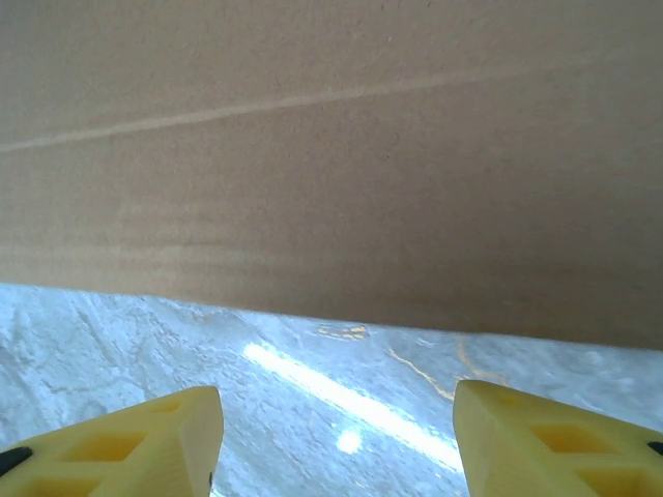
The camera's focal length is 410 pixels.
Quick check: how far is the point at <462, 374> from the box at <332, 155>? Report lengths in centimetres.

10.6 cm.

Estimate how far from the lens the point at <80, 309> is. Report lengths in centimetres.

25.3 cm.

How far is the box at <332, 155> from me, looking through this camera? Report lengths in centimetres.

18.0 cm.

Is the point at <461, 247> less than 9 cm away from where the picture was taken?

No.

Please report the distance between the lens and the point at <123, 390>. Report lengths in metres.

0.236 m.

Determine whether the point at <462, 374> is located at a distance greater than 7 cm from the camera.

Yes.

